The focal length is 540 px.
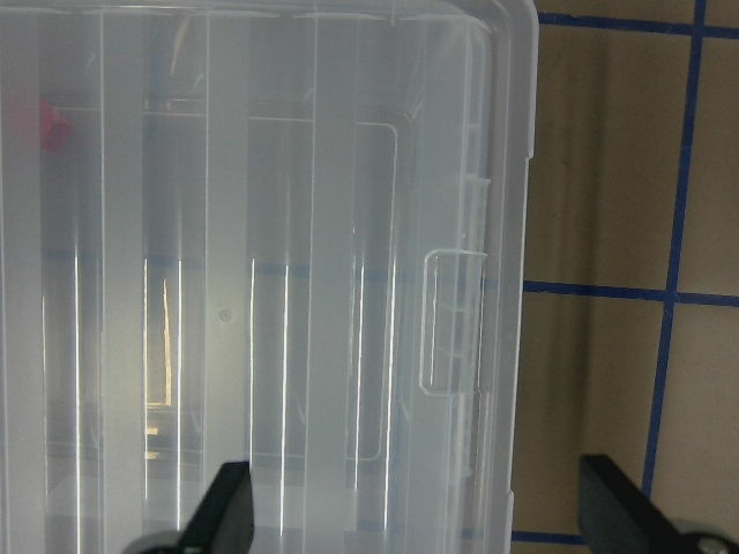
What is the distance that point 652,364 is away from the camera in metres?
0.50

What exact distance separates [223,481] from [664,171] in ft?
1.59

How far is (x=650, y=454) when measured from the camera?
503 millimetres

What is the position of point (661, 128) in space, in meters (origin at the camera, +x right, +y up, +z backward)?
(0.260, 0.134, -0.482)

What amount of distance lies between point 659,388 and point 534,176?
0.755ft

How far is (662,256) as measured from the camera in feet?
1.61

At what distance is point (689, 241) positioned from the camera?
1.604 feet

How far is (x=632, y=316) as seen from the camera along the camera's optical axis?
19.44 inches

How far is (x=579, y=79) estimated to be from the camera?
479mm

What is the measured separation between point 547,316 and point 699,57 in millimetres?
268

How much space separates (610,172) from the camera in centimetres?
48.4

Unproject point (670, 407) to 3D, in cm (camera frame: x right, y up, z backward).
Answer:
(27.8, -12.2, -50.0)

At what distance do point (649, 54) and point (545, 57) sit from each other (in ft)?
0.31

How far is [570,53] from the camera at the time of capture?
47.7 cm

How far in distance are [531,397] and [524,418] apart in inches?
0.82

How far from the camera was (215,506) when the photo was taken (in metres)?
0.12

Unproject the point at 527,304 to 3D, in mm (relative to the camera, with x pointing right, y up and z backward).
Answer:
(142, -25, -493)

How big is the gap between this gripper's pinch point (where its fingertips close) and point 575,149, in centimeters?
40.4

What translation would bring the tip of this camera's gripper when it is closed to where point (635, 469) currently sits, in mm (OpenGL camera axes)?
(236, -123, -344)

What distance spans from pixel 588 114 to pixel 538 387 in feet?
0.82

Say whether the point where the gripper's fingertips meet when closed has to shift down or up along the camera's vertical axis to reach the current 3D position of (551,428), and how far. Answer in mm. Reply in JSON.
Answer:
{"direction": "down", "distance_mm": 84}
